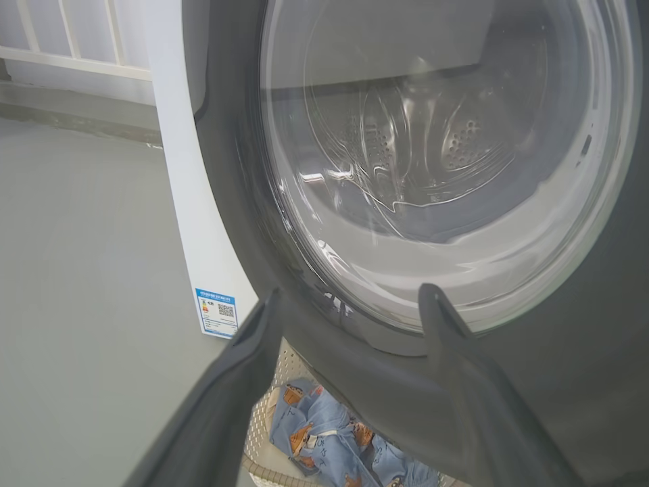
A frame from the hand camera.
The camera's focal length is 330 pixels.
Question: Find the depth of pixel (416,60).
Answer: 13.0 inches

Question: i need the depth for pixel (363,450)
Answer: 16.8 inches

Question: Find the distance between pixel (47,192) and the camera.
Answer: 36.9 inches

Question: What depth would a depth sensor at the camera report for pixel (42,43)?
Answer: 42.9 inches

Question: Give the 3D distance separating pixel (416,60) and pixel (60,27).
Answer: 49.0 inches

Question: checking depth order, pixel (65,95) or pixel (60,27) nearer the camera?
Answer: Pixel (60,27)

